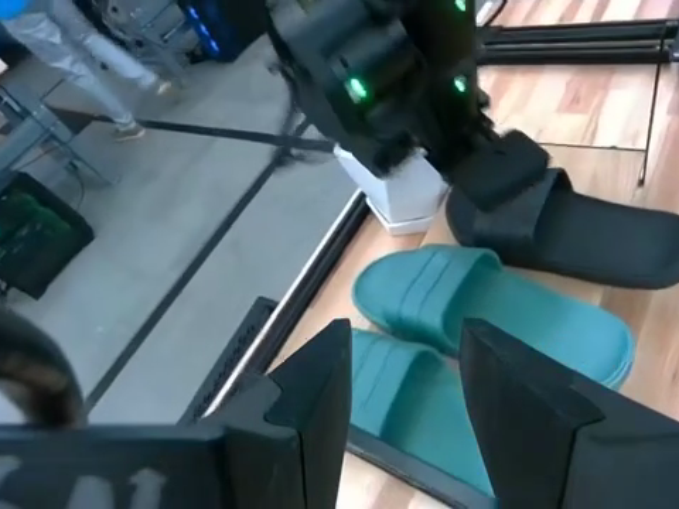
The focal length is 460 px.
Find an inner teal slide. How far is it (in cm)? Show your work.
Pixel: (434, 284)
Edges: (357, 280), (632, 335)
Span in pixels = sqrt((632 - 357)^2 + (335 - 280)^2) = 280 px
True span ≈ 28.2 cm
Depth = focal length * true span / span in pixels = 460 * 28.2 / 280 = 46.3 cm
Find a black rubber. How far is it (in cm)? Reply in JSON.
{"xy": [576, 235], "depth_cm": 43.1}
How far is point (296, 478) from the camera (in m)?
0.053
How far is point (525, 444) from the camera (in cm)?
7.2
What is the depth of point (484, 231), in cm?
44.8
